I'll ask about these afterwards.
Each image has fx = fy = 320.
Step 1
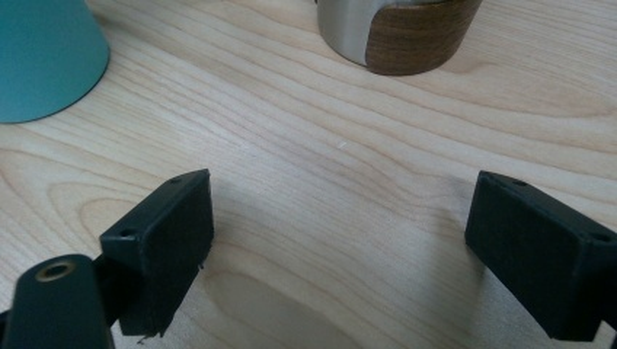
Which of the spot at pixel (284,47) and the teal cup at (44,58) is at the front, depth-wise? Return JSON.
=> {"answer": "teal cup at (44,58)"}
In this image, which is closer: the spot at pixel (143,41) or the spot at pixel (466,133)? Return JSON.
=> {"answer": "spot at pixel (466,133)"}
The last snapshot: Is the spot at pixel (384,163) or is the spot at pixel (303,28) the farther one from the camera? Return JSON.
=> {"answer": "spot at pixel (303,28)"}
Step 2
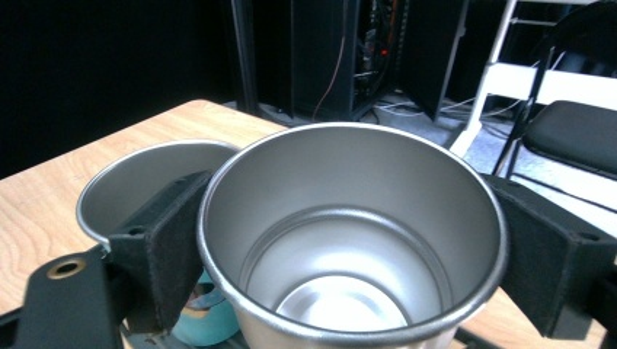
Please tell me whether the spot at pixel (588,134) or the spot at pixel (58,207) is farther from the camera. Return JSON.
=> {"answer": "spot at pixel (588,134)"}
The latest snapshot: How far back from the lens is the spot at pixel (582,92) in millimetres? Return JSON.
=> {"answer_mm": 1279}
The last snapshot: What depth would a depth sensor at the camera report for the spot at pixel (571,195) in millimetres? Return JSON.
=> {"answer_mm": 1234}
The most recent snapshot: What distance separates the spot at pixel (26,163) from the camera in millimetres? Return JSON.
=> {"answer_mm": 1029}
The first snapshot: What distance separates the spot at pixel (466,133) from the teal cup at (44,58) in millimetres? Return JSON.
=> {"answer_mm": 153}
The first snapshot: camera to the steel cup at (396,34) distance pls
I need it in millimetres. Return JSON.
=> {"answer_mm": 113}
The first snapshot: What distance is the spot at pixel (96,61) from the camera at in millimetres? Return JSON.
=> {"answer_mm": 128}
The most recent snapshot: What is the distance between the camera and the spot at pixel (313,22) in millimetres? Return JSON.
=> {"answer_mm": 1381}
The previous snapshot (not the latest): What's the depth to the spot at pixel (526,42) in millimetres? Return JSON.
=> {"answer_mm": 140}
